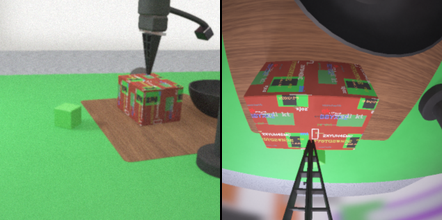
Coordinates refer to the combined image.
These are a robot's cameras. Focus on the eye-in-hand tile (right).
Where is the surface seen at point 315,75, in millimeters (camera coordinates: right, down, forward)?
(-17, -37, 142)

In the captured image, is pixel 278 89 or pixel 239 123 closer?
pixel 278 89

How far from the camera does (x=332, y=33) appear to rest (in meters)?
0.09

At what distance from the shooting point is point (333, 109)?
0.423 ft

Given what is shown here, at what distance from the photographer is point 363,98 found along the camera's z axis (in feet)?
0.40

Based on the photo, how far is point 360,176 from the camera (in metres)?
0.53

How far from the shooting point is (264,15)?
119mm

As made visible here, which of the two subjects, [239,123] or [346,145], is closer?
[346,145]

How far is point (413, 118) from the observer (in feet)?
0.89

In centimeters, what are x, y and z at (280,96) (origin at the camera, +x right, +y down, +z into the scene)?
(-4.5, -1.3, 11.2)

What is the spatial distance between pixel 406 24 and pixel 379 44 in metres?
0.05

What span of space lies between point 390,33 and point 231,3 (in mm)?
188

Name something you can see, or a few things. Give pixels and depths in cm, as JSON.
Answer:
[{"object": "box", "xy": [311, 103], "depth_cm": 12.2}]

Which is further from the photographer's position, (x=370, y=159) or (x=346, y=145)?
(x=370, y=159)

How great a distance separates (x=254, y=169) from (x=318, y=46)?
499 millimetres

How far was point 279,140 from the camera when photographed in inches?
6.28

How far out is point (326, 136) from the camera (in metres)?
0.16

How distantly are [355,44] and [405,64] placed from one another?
12.3 centimetres
